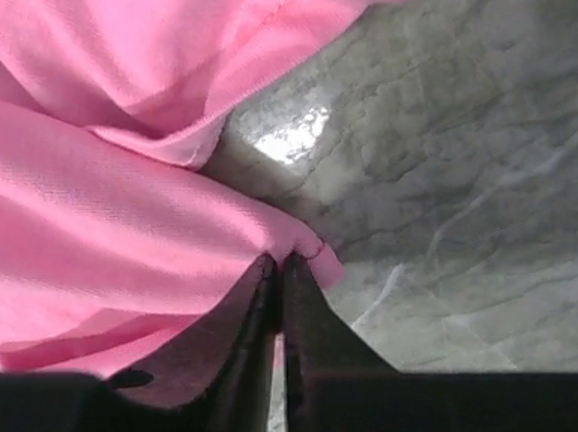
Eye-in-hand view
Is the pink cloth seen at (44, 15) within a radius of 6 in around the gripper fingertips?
Yes
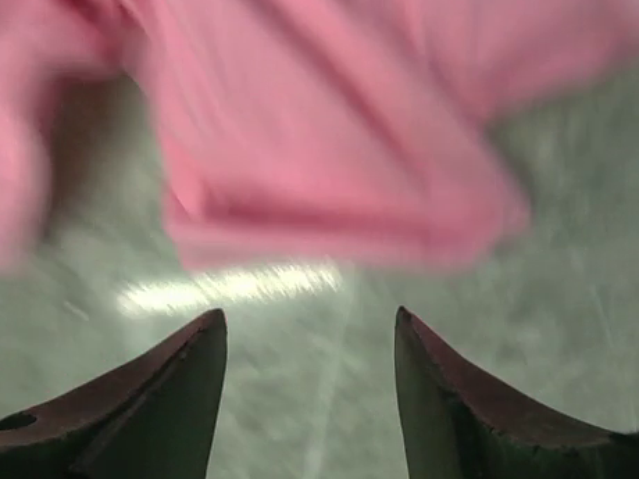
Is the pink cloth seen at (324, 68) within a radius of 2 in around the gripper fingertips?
No
